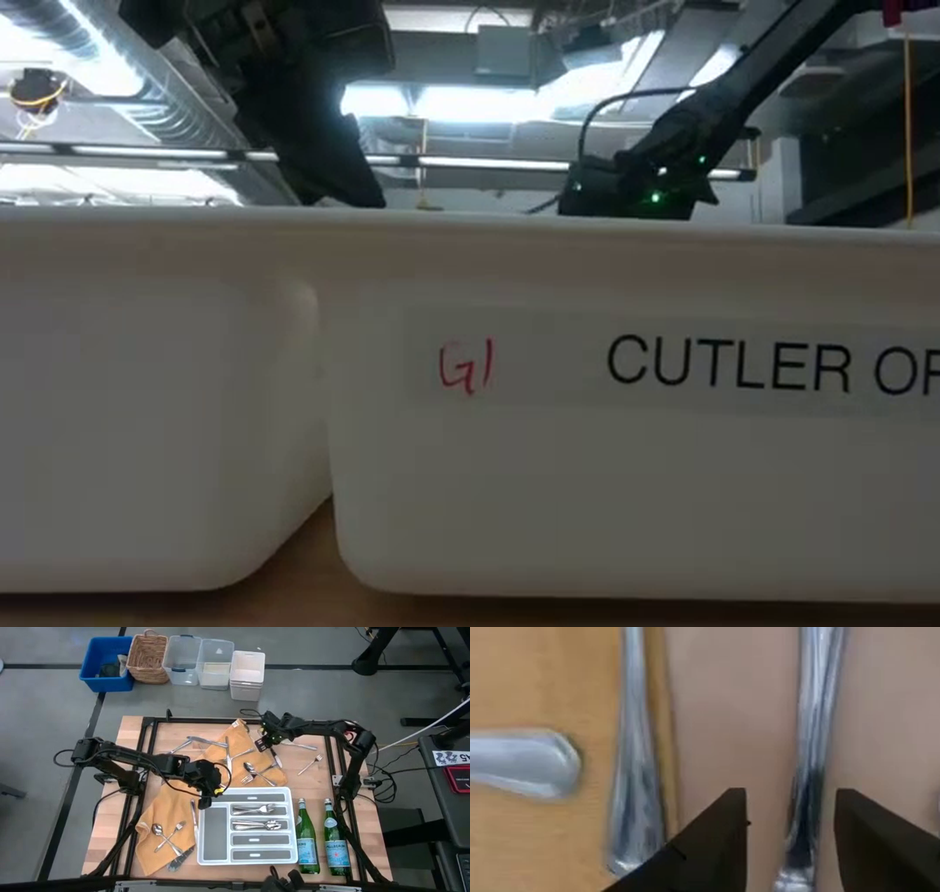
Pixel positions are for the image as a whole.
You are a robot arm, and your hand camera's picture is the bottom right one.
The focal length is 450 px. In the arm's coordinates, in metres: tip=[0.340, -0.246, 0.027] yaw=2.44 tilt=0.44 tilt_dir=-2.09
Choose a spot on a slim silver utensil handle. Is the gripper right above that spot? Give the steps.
Slim silver utensil handle: pixel (810, 697)
Where the gripper would land: (791, 803)
Gap right in the image ≈ 0.006 m
Gap up in the image ≈ 0.033 m
Image right, in the arm's axes = (cos(yaw), sin(yaw)) = (cos(2.44), sin(2.44)) = (-0.764, 0.645)
Image up, in the arm's axes = (-sin(yaw), cos(yaw)) = (-0.645, -0.764)
Move = gap right · image right + gap up · image up = 0.006 · (-0.764, 0.645) + 0.033 · (-0.645, -0.764) = (-0.026, -0.021) m
New position = tip + move = (0.340, -0.246) + (-0.026, -0.021) = (0.314, -0.267) m
Length of the move = √((-0.026)² + (-0.021)²) = 0.033 m
Lined up (within 0.02 m)? 0.033 ≥ 0.02, so no
